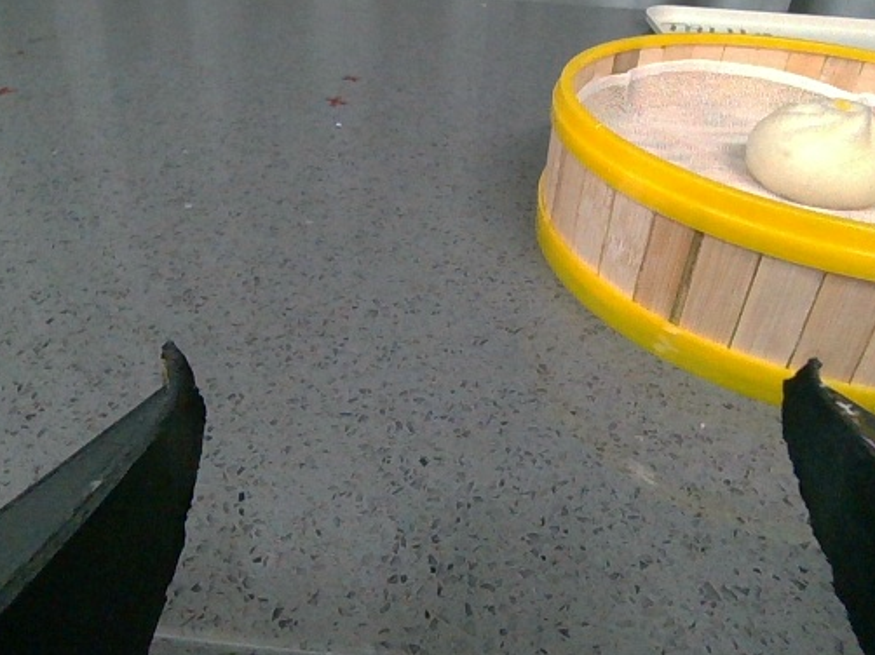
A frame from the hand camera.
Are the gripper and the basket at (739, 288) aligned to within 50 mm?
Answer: no
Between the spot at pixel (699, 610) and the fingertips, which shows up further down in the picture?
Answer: the spot at pixel (699, 610)
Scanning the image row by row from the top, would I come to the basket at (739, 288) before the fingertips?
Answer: yes
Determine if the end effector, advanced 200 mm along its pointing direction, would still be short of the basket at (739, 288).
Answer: no
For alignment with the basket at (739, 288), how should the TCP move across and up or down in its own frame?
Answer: right by 90 mm / down by 49 mm
